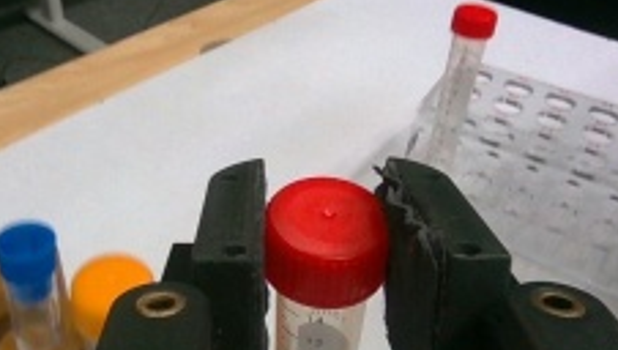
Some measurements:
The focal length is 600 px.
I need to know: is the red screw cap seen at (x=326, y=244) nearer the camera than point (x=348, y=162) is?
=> yes
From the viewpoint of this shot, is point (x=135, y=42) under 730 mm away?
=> yes
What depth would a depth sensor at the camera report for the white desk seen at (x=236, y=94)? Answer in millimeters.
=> roughly 457 mm
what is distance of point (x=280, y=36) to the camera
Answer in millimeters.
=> roughly 538 mm
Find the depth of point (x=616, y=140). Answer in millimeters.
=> roughly 326 mm
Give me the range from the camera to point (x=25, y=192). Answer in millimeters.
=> roughly 348 mm
